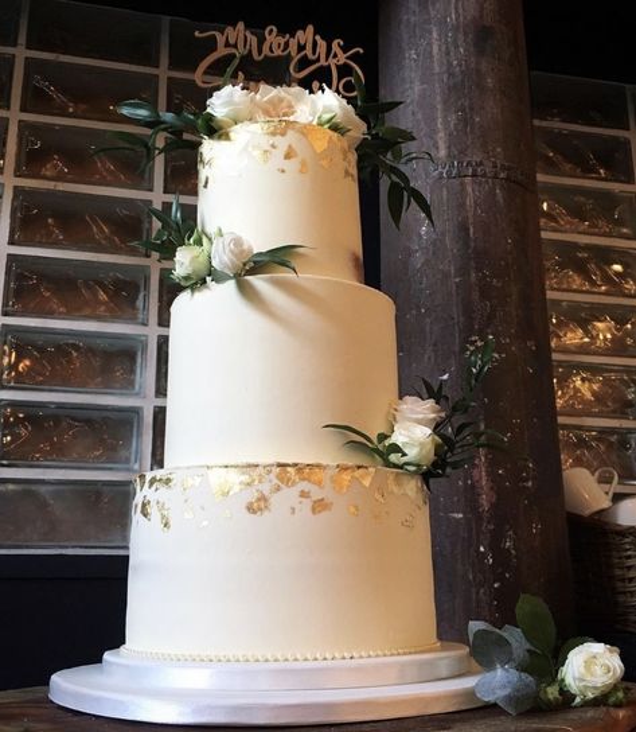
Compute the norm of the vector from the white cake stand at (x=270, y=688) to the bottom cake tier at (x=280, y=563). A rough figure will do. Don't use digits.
one hundred three millimetres
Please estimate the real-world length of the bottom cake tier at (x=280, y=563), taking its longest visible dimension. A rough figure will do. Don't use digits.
two hundred forty-three millimetres
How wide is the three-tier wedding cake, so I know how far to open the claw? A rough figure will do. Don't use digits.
two hundred eight millimetres
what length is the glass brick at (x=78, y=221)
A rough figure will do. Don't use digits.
one hundred ninety-seven millimetres
